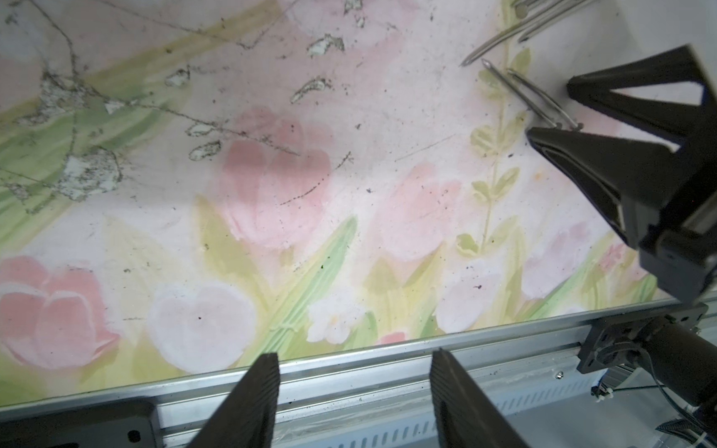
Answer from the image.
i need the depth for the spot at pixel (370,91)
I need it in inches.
Approximately 5.6 inches.
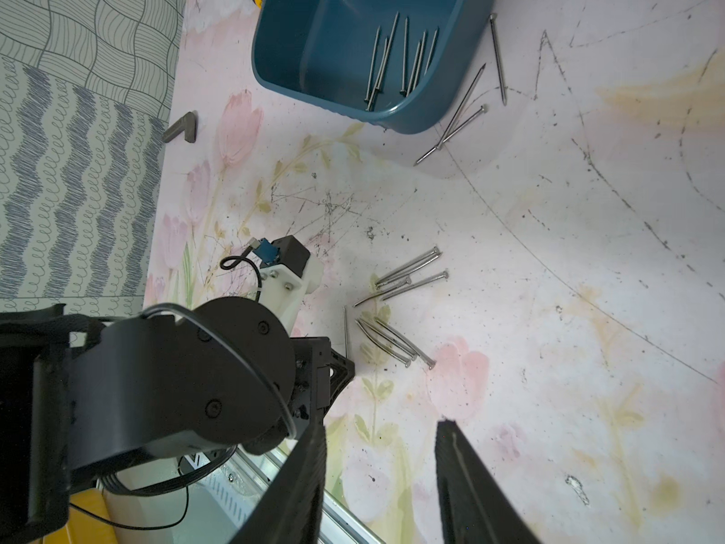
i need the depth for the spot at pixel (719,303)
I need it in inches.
Approximately 6.6 inches.
